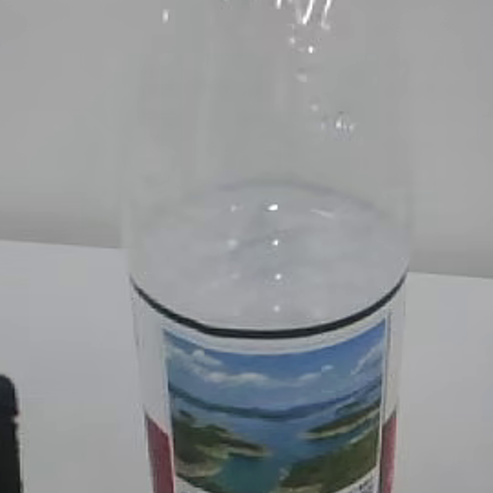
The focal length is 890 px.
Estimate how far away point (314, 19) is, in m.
0.39
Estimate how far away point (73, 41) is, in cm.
41.4
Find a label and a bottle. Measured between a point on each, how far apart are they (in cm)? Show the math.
Label: at (269, 422), depth ≈ 18.7 cm
Bottle: at (269, 183), depth ≈ 16.8 cm
Difference across the image ≈ 4.9 cm
Depth difference = 18.7 − 16.8 = 1.9 cm
Straight-line distance = √(difference across the image² + depth difference²) = √(4.9² + 1.9²) = 5.3 cm
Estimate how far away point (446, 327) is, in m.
0.39
